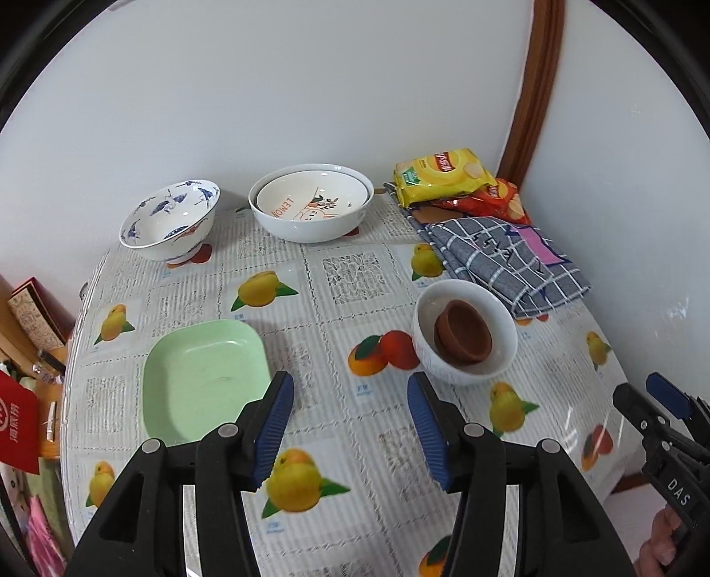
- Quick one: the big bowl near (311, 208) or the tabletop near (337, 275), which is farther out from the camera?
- The big bowl is more distant.
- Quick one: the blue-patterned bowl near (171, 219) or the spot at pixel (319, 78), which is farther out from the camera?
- The blue-patterned bowl near (171, 219) is more distant.
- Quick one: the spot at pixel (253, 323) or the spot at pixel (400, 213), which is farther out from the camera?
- The spot at pixel (400, 213) is more distant.
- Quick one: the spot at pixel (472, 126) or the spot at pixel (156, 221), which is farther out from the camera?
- The spot at pixel (472, 126) is more distant.
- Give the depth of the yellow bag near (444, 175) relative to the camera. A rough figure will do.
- Roughly 42 cm from the viewpoint.
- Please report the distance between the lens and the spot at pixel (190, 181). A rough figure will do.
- It's roughly 38 cm from the lens.
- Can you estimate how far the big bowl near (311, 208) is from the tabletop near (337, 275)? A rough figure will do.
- My estimate is 15 cm.
